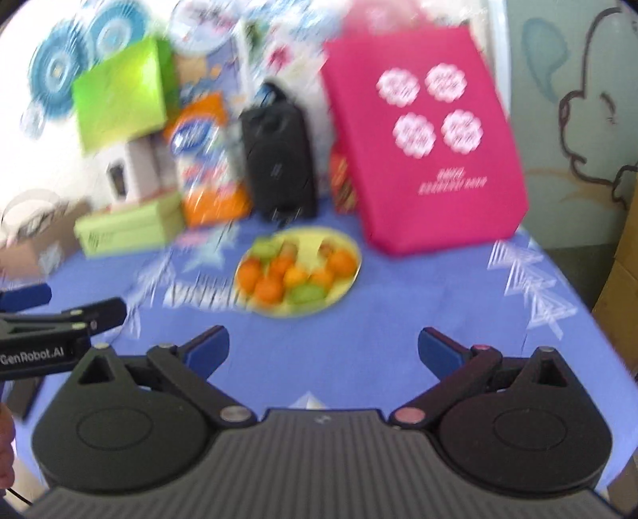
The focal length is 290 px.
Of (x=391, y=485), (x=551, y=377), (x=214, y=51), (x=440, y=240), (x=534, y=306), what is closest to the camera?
(x=391, y=485)

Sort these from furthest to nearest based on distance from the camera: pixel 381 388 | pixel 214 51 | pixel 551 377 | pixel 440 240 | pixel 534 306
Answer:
pixel 214 51, pixel 440 240, pixel 534 306, pixel 381 388, pixel 551 377

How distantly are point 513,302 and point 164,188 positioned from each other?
0.748 metres

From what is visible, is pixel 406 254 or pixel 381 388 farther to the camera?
pixel 406 254

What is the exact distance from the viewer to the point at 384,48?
43.0 centimetres

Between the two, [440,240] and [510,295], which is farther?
[440,240]

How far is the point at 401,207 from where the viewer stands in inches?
16.29

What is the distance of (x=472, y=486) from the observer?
0.034 m

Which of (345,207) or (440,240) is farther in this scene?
(345,207)

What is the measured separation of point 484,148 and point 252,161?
0.405 m

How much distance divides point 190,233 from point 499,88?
2.401 ft

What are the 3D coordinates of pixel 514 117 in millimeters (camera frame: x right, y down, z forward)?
(442, -317, 519)

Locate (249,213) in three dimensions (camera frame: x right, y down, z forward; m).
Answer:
(-0.150, -0.089, 0.606)

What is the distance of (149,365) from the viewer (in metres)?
0.072

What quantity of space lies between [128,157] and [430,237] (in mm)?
605

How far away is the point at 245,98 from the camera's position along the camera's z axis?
1.800 feet

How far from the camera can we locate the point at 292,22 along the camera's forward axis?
46.0cm

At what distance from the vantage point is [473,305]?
33.1 centimetres

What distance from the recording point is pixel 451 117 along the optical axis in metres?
0.425

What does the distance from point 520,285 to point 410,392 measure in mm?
226

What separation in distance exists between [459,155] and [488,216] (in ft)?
0.360

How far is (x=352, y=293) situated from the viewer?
382 mm

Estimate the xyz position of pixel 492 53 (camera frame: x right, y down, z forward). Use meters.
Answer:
(0.361, -0.426, 0.437)
